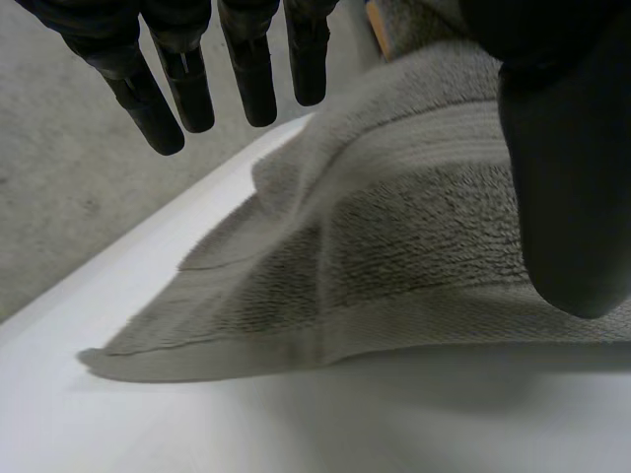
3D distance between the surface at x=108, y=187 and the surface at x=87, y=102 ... 0.15 m
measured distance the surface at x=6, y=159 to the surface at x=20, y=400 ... 0.43 m
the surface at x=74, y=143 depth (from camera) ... 0.64 m
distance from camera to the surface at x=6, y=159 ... 0.57 m
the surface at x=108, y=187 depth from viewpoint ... 0.67 m
